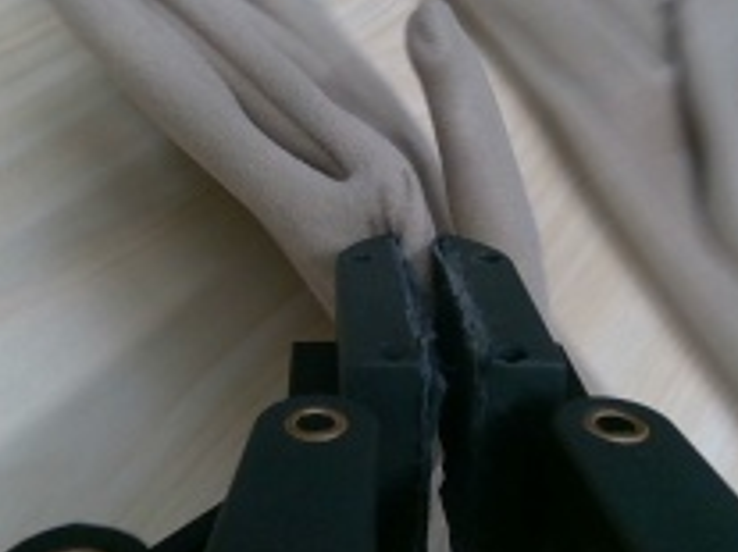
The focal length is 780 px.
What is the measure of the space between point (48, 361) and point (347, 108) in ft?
0.252

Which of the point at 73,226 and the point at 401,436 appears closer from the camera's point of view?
the point at 401,436

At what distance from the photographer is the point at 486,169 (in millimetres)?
151

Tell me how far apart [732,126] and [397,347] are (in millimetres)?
165

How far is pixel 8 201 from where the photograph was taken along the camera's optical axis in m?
0.152

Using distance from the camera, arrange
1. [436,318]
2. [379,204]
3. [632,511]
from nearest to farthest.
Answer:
[632,511], [436,318], [379,204]

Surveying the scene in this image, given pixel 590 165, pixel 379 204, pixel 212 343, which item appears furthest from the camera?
pixel 590 165

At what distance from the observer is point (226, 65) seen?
0.155 meters

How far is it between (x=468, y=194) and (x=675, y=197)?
79 mm

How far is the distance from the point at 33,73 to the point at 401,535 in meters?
0.136

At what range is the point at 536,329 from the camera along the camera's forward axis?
0.084m

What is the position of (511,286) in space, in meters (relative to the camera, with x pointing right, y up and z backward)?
(0.017, -0.001, -0.093)

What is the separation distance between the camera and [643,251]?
19.5cm

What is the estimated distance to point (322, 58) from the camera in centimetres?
16.9

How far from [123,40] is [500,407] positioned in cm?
9.2

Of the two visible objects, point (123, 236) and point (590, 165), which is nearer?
point (123, 236)

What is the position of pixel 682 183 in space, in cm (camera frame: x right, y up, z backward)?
(8.2, 2.4, -20.4)

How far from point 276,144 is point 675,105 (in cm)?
12.3

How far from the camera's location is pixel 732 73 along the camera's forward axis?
0.717 feet

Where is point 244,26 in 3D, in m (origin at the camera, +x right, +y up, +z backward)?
(-0.026, 0.052, -0.159)

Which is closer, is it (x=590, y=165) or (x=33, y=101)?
(x=33, y=101)

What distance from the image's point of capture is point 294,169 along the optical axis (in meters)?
0.130

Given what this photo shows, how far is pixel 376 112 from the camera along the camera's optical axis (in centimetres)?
16.5
